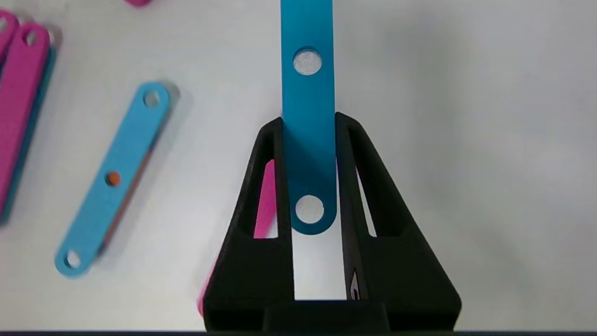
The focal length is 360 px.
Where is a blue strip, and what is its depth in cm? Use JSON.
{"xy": [303, 26], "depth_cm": 12.2}
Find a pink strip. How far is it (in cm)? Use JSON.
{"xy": [22, 72], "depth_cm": 20.3}
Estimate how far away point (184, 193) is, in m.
0.207
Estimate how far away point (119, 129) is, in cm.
19.8
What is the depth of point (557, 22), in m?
0.198
